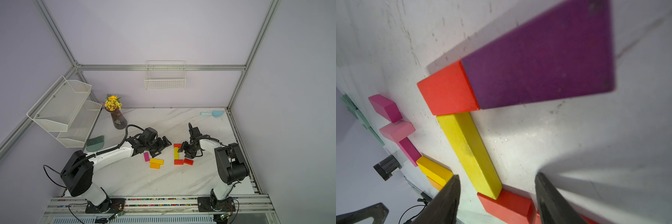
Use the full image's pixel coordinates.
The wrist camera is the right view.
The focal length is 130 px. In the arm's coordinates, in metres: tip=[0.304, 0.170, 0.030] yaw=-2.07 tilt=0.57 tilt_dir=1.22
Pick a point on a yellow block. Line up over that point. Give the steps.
Yellow block: at (469, 153)
Going straight down, the gripper lands at: (508, 162)
Gap right in the picture: about -0.030 m
Gap up in the picture: about 0.009 m
Picture right, in the arm's axes = (cos(yaw), sin(yaw)) = (cos(-2.07), sin(-2.07)) = (-0.479, -0.878)
Picture up, in the arm's axes = (-sin(yaw), cos(yaw)) = (0.878, -0.479)
Move = gap right * picture right + gap up * picture up = -0.030 * (-0.479, -0.878) + 0.009 * (0.878, -0.479) = (0.022, 0.022) m
Goal = tip + move = (0.304, 0.170) + (0.022, 0.022) = (0.326, 0.192) m
Length of the move = sqrt(0.022^2 + 0.022^2) = 0.031 m
Already lined up (within 0.02 m)? 0.031 >= 0.02, so no
